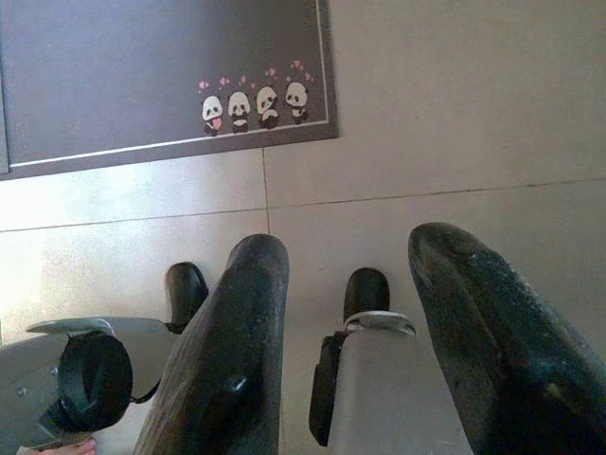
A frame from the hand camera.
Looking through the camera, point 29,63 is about 27.6 inches away.
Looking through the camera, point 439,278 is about 3.2 inches away.
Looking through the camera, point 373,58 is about 23.9 inches away.
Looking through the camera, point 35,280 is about 28.0 inches away.
